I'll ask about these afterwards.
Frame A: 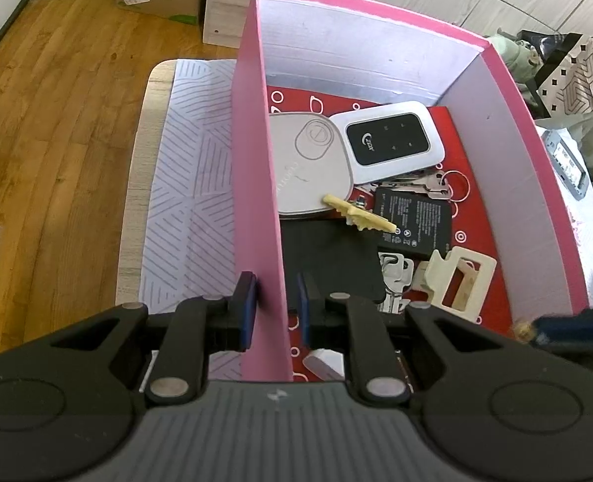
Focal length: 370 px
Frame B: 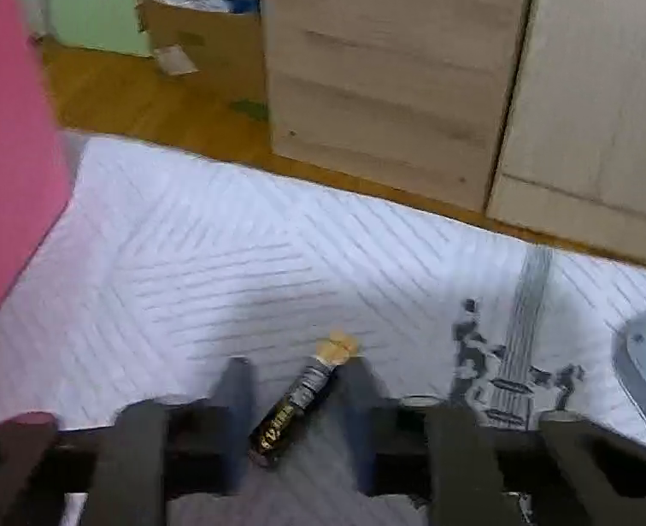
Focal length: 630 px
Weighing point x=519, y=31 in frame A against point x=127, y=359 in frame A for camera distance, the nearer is point x=127, y=359 in frame A.
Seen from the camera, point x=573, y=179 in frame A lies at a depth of 40cm.
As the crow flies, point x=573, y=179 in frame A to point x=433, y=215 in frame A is 31cm.
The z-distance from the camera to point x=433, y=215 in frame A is 27cm.
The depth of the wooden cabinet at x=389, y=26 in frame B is 102cm.
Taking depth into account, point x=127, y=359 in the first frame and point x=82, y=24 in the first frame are 154cm apart.
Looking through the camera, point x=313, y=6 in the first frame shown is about 22cm away.
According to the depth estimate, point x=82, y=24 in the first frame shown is 108cm from the camera.
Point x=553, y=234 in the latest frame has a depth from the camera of 118cm.
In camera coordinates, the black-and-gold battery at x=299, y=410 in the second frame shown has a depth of 16cm.
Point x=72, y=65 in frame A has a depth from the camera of 102cm.
